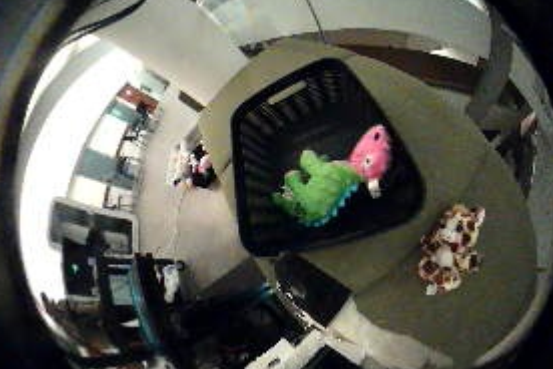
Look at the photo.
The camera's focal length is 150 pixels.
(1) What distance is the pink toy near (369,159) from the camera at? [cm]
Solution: 20.1 centimeters
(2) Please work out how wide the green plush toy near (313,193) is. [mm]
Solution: 118 millimeters
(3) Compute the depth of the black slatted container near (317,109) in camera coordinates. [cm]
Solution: 40.9 centimeters
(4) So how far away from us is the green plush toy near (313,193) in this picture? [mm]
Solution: 275 millimeters
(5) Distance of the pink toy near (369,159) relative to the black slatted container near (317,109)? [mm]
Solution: 291 millimeters
